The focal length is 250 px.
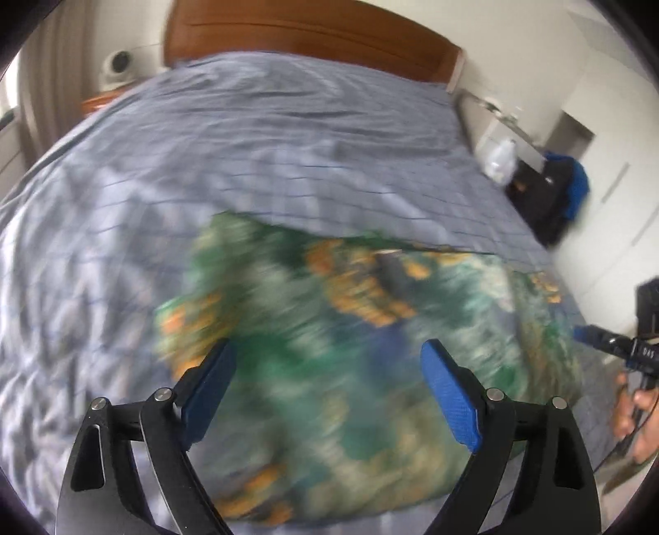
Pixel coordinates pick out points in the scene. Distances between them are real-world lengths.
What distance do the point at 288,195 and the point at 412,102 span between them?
3.920 feet

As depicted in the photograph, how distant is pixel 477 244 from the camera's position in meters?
0.443

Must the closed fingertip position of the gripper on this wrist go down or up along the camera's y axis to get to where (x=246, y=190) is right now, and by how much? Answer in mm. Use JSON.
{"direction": "up", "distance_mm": 156}

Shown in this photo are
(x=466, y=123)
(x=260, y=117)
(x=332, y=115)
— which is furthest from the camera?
(x=466, y=123)

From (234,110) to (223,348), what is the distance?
0.672 metres

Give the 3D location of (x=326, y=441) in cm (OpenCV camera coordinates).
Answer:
(0.0, 12.2, 15.5)

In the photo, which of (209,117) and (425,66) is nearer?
(209,117)

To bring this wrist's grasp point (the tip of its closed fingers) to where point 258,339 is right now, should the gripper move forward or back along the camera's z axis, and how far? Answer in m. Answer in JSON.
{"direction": "forward", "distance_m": 0.066}

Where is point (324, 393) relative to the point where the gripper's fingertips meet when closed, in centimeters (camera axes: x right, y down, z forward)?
(-0.2, 5.8, 5.0)

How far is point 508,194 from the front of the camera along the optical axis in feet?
4.983

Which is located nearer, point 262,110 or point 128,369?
point 128,369

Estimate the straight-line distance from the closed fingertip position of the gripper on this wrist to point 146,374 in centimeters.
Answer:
17.4

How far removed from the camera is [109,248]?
0.220 m

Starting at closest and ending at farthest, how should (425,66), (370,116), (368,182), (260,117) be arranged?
(368,182) < (260,117) < (370,116) < (425,66)

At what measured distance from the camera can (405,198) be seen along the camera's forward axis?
0.460m

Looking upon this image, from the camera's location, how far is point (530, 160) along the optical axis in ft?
4.292

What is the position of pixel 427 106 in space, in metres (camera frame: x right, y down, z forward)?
(0.559, -0.925, 1.119)

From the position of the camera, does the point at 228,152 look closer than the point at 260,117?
Yes

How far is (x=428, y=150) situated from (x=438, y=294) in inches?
25.60

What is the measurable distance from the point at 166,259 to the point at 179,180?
15.6 centimetres

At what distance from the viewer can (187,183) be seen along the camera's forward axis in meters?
0.322

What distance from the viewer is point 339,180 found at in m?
0.427

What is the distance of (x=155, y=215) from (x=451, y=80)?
184.3cm

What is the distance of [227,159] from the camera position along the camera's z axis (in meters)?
0.391

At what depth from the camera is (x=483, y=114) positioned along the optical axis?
3.939 ft

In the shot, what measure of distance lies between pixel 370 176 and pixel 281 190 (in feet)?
0.649

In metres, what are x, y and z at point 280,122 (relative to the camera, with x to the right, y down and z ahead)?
(-0.117, -0.378, 0.551)
